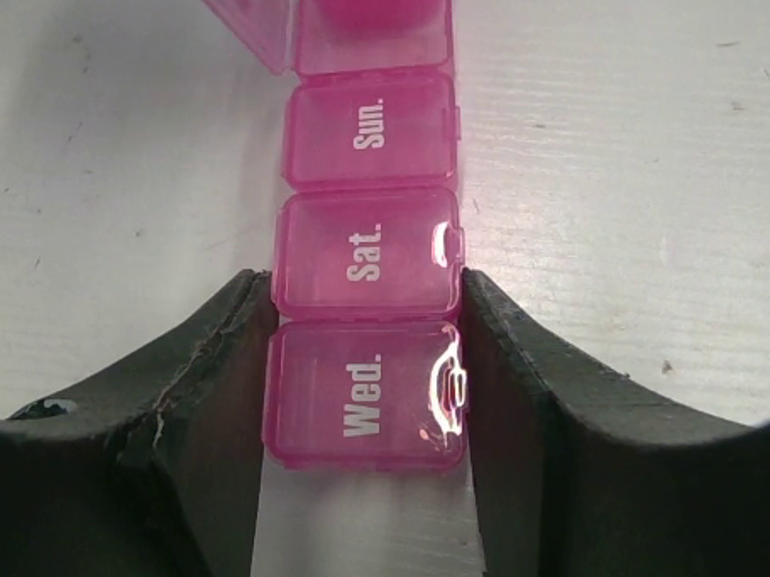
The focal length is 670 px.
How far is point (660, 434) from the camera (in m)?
0.062
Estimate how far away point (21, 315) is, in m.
0.173
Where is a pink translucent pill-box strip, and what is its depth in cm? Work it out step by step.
Pixel: (361, 395)
Endpoints: (363, 467), (366, 324)
Size in the image = sqrt((366 - 363)^2 + (467 - 324)^2) = 143 px
Physical size ≈ 2.7 cm
Depth = focal length * physical size / size in the image = 670 * 2.7 / 143 = 12.7 cm
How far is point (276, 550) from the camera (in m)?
0.141
